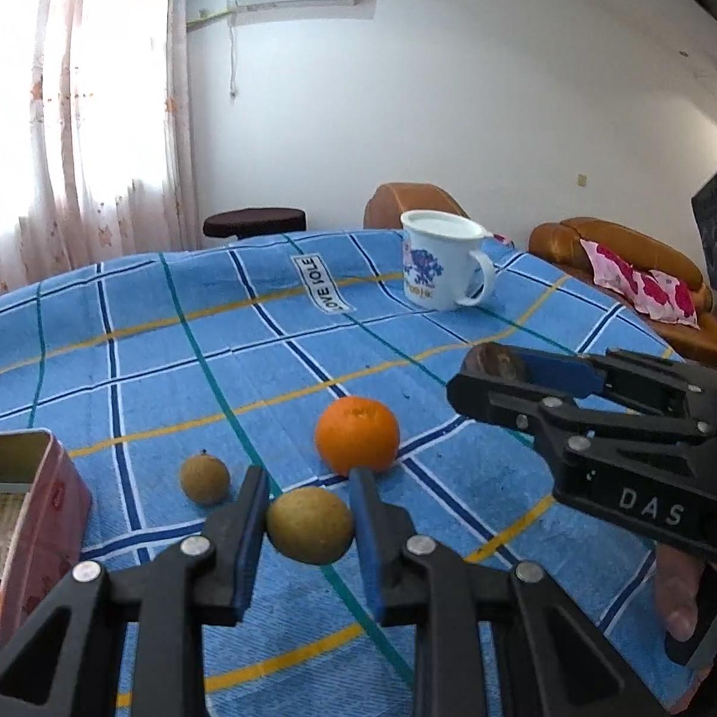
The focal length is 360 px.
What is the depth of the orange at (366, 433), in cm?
19.1
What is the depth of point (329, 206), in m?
2.219
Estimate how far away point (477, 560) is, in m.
0.145
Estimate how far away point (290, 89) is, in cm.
177.5
